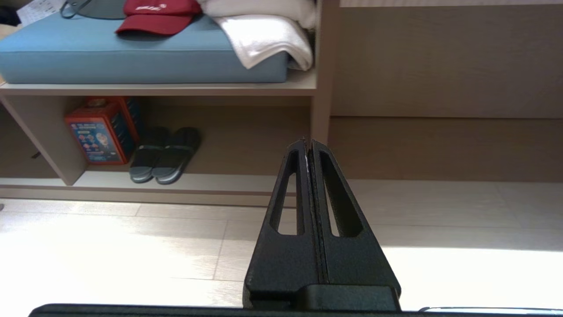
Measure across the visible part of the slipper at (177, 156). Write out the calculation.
True size ≈ 10.0 cm
Opposite edges: (164, 148), (188, 162)
Apparent size = sqrt((188 - 164)^2 + (162 - 148)^2) = 28 px
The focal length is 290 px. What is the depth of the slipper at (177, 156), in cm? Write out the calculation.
Distance = focal length * true size / apparent size = 290 * 10.0 / 28 = 103.6 cm
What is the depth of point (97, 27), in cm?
71.1
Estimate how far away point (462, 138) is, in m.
1.147
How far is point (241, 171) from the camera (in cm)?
96.2
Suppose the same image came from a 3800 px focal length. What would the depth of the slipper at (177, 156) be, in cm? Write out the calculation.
Distance = focal length * true size / apparent size = 3800 * 10.0 / 28 = 1357.1 cm
